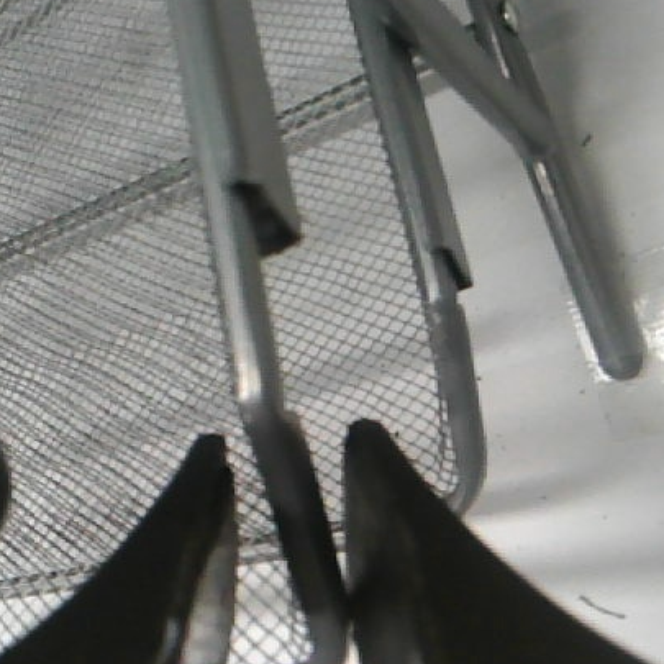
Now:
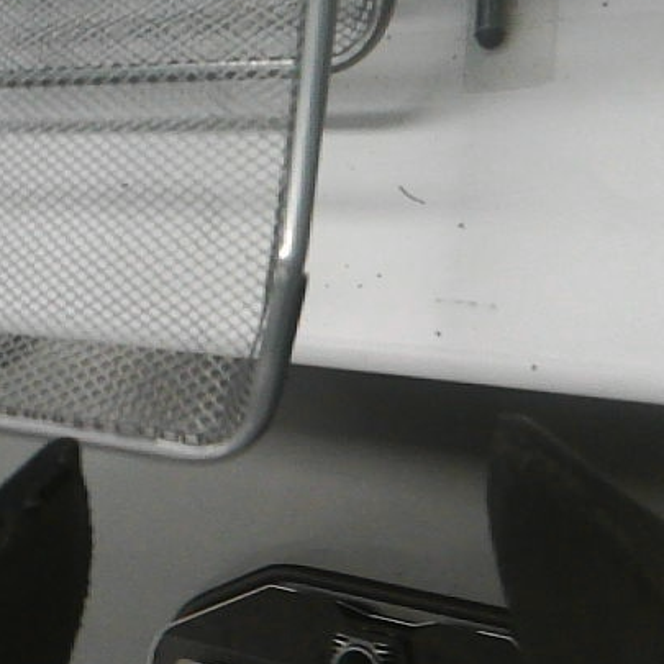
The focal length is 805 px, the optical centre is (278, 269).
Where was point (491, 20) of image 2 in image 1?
[615, 346]
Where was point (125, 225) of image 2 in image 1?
out of view
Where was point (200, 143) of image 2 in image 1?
hidden
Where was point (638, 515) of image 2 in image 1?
on the gripper
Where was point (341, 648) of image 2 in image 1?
out of view
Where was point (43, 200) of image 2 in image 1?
out of view
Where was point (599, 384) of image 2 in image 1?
out of view
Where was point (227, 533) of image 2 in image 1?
out of view
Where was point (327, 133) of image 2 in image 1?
hidden
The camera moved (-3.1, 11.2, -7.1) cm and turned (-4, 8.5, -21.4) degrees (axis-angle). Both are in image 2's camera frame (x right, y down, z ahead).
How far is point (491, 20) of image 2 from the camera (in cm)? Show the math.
Match in image 1: (615, 346)
Lens distortion: small
Without the rotation = (615, 346) rotated by (4, -8.5, 21.4) degrees = (445, 378)
Shift in y = 378 - 20 = 358 px
Pixels from centre = 378 - 269 = 109 px
Depth = (focal length * move down - pixels from centre * move ahead) / shift = (805 * 11.2 - 109 * (-7.1)) / 358 = (9016 - (-773.9)) / 358 = 9789.9 / 358 = 27.3 cm
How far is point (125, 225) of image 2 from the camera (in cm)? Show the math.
Match in image 1: out of view, so can't triangulate
Estimated depth: about 32.6 cm
